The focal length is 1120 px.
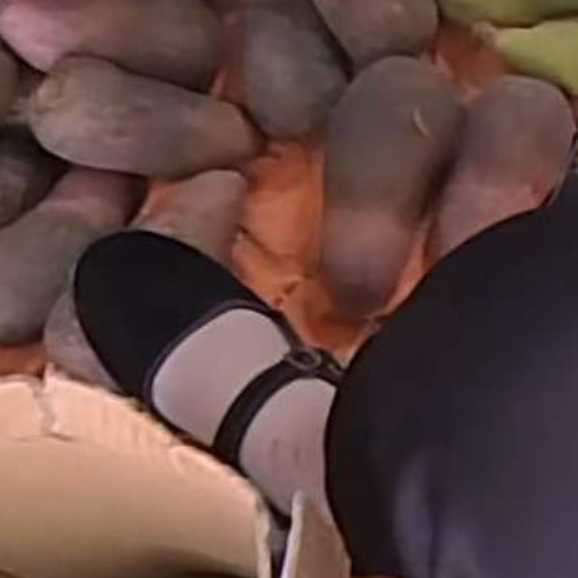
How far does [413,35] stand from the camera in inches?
28.97

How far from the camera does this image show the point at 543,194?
70.0cm

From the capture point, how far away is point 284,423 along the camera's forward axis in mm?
559

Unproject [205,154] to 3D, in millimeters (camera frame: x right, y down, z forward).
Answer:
(-54, -88, 735)

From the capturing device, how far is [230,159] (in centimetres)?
74.7

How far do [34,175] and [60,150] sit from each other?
38 mm

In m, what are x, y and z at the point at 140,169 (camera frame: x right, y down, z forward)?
(-0.094, -0.077, 0.726)

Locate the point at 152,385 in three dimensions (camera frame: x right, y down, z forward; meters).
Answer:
(-0.072, 0.051, 0.614)

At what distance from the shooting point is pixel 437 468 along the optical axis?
0.250 metres

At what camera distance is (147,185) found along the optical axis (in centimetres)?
75.3

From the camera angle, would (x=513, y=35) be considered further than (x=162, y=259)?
Yes

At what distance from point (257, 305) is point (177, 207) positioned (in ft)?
0.310

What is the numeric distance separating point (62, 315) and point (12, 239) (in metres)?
0.063

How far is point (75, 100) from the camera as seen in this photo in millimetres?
682

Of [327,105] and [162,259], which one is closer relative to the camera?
[162,259]

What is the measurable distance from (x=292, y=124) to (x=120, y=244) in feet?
0.508

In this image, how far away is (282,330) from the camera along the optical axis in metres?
0.630

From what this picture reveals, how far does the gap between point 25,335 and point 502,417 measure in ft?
1.622

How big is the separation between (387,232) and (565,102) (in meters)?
0.161

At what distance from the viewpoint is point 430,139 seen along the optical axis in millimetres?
672
